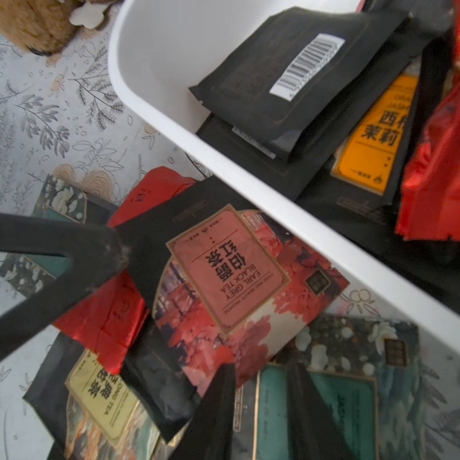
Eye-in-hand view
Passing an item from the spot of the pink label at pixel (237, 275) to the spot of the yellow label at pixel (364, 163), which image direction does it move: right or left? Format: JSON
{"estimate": "right"}
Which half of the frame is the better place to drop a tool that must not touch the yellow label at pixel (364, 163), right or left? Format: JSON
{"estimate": "left"}
